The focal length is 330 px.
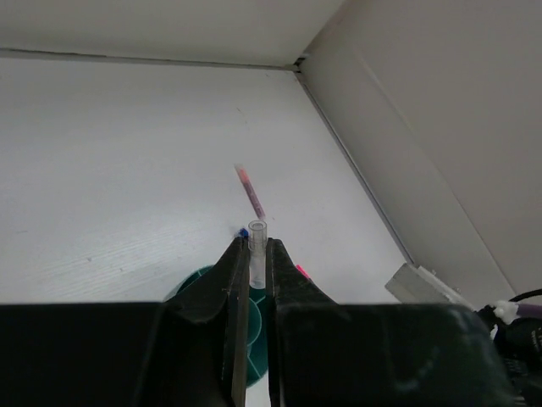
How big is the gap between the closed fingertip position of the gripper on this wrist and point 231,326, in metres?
0.08

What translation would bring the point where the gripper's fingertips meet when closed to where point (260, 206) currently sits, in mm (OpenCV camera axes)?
(-19, -20, 478)

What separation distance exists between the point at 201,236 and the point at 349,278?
31.9 centimetres

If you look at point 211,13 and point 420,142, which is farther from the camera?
point 420,142

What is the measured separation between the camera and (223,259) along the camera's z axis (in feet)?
0.37

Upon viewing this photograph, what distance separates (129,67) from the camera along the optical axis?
605 mm

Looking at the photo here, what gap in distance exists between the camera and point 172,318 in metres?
0.04

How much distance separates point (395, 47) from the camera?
792mm

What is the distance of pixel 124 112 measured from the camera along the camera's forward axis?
55.7cm

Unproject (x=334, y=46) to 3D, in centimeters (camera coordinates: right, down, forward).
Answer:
(16.7, -44.6, 90.7)

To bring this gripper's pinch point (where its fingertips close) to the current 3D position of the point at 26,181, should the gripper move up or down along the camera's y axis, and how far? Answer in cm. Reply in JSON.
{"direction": "up", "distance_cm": 5.1}

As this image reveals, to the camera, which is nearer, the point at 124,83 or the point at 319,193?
the point at 124,83

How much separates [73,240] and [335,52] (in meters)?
0.80

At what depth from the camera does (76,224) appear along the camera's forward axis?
1.437ft

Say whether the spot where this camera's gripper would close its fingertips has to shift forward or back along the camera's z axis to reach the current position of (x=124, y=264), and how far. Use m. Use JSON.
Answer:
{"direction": "forward", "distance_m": 0.300}

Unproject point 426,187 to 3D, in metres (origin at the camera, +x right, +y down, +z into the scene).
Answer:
(0.379, -0.051, 0.819)

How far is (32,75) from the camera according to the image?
49.5 centimetres

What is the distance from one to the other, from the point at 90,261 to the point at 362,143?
2.386 ft

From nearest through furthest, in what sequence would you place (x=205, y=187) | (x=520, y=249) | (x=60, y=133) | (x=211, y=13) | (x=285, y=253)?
(x=285, y=253), (x=60, y=133), (x=205, y=187), (x=211, y=13), (x=520, y=249)

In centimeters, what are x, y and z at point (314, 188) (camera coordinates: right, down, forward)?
(9.2, -4.4, 74.2)

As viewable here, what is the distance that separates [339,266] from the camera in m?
0.68

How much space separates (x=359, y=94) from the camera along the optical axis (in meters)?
0.89

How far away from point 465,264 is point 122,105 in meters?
0.82

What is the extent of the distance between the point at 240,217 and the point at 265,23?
44.4 cm

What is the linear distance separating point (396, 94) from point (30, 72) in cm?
75.0

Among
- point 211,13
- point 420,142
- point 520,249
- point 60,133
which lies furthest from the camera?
point 420,142

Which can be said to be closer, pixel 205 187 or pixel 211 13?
pixel 205 187
